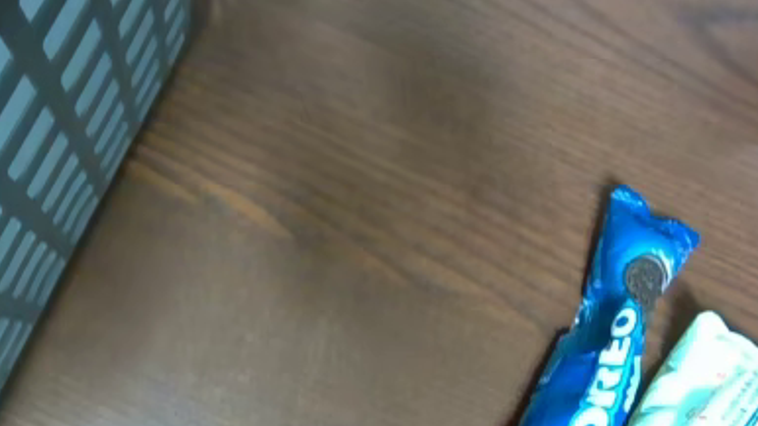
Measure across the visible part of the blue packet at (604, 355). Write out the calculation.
Actual span ~ 4.6 cm
Edge pixels: (562, 337), (639, 370)
Span in pixels = sqrt((639 - 562)**2 + (370 - 337)**2) = 84 px
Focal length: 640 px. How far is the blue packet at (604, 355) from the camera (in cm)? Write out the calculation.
Distance = focal length * actual span / span in pixels = 640 * 4.6 / 84 = 35.0 cm
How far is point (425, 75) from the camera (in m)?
0.410
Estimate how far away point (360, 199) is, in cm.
39.2
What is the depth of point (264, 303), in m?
0.378
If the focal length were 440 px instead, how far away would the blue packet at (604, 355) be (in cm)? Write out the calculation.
Distance = focal length * actual span / span in pixels = 440 * 4.6 / 84 = 24.1 cm
